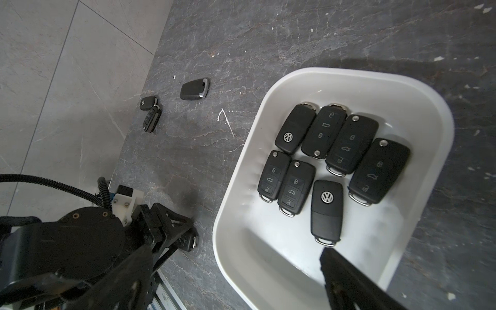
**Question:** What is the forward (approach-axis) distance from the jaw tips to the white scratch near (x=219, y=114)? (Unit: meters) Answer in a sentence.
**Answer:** For the fingertips to be even with the white scratch near (x=219, y=114), the arm must advance 0.277 m.

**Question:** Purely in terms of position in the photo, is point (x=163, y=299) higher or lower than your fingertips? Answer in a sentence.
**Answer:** Point (x=163, y=299) is lower in the photo.

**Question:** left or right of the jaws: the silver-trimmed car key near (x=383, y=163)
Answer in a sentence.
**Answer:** The silver-trimmed car key near (x=383, y=163) is positioned to the gripper's right.

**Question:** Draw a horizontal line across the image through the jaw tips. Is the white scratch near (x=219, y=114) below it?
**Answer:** No.

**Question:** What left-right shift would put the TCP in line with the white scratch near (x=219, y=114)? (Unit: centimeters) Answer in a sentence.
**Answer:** The horizontal offset in the image from the tool tip to the white scratch near (x=219, y=114) is 4.0 cm left.

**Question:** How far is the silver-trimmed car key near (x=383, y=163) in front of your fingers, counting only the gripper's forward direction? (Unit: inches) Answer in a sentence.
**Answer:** The gripper's remaining advance to be level with the silver-trimmed car key near (x=383, y=163) is 3.7 in.

